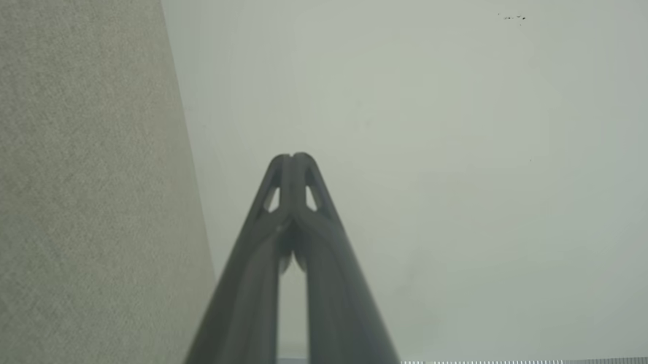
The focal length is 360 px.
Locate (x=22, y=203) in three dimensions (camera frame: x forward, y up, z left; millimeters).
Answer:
(167, -11, 147)

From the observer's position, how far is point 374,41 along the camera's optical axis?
1.856 ft

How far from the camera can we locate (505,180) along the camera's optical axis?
0.70 m

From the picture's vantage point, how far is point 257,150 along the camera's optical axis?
0.72 metres

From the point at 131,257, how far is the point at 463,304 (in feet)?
2.64

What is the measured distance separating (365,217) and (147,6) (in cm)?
62.5

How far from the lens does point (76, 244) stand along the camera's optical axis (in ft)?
0.69

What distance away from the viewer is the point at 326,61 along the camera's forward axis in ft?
1.95

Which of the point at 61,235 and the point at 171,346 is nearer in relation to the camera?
the point at 61,235

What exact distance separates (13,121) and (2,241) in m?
0.06

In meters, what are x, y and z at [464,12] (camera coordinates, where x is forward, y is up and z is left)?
(0.527, 0.259, -0.215)

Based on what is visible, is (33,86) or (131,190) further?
(131,190)

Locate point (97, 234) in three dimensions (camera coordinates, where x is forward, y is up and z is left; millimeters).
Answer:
(232, -35, 149)

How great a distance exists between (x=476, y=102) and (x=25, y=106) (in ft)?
2.05

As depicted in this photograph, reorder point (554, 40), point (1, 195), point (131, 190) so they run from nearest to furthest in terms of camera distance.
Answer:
point (1, 195), point (131, 190), point (554, 40)

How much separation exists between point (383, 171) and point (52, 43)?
61.4 cm

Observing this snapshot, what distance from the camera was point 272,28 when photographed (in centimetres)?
55.8

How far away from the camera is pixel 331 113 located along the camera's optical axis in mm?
659

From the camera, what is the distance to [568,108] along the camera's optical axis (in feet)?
2.00

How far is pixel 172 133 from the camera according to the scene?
0.35m

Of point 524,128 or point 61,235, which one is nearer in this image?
point 61,235

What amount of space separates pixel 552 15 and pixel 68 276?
0.66 meters

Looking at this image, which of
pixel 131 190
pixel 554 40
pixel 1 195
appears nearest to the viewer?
pixel 1 195
